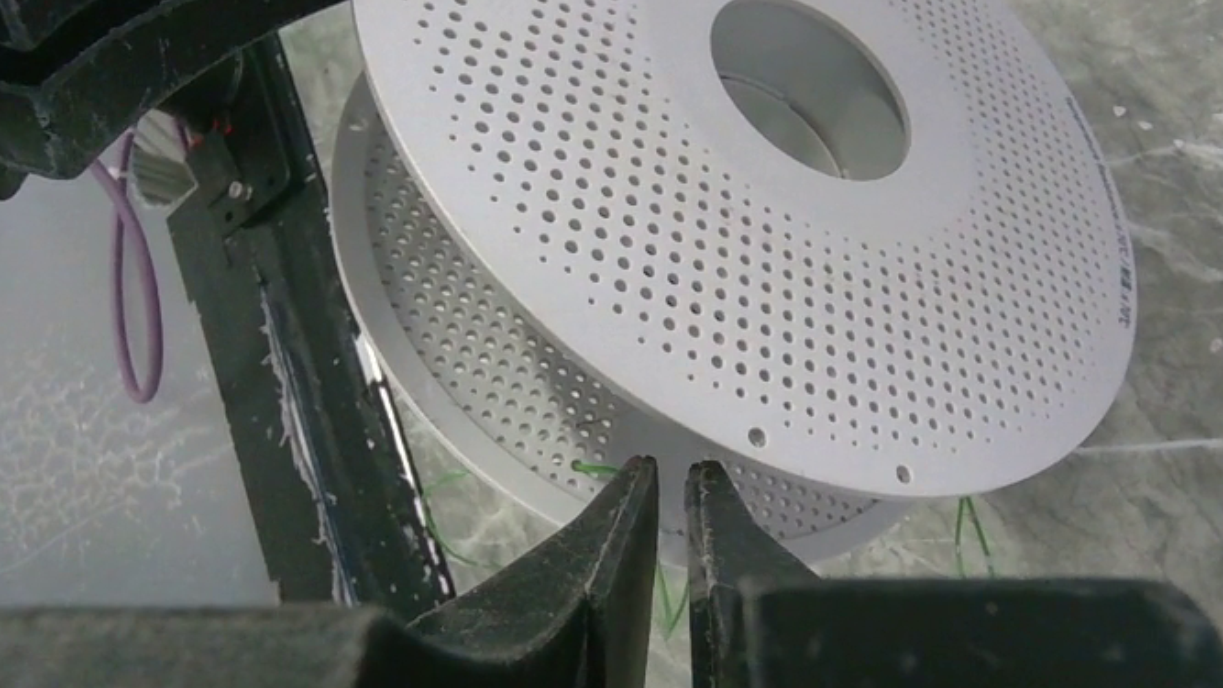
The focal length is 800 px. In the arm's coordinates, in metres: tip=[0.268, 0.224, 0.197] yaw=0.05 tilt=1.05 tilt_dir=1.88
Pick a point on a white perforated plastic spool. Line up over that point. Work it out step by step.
White perforated plastic spool: pixel (870, 325)
Spot straight below the gripper: (883, 477)
Gap right in the picture ≈ 0.033 m
Gap up in the picture ≈ 0.030 m
Picture right, in the arm's axes = (cos(yaw), sin(yaw)) = (cos(0.05), sin(0.05)) = (0.999, 0.050)
Picture up, in the arm's axes = (-sin(yaw), cos(yaw)) = (-0.050, 0.999)
Move = gap right · picture right + gap up · picture up = 0.033 · (0.999, 0.050) + 0.030 · (-0.050, 0.999) = (0.031, 0.032) m
Goal = tip + move = (0.268, 0.224) + (0.031, 0.032) = (0.299, 0.256) m
Distance to move = √(0.031² + 0.032²) = 0.045 m
Lined up before moving (within 0.02 m)? 0.045 ≥ 0.02, so no
